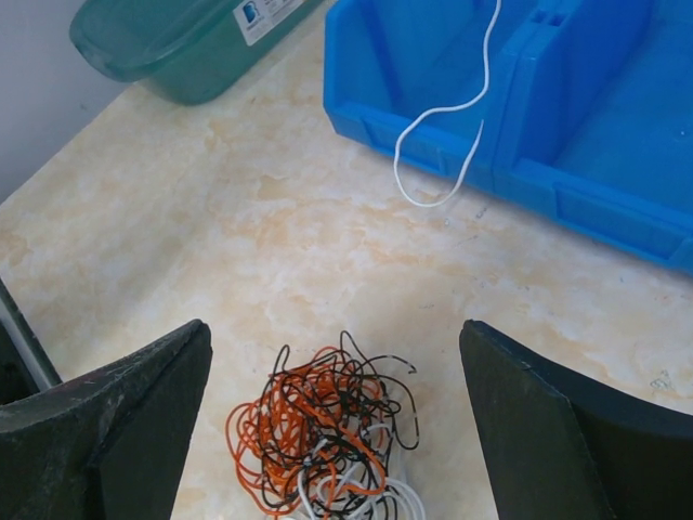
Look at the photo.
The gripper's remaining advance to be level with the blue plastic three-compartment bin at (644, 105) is 22.7 centimeters.
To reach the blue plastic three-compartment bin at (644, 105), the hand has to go right.
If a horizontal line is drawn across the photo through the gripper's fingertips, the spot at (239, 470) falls below it.
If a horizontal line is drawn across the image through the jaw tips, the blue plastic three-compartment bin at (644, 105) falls above it.
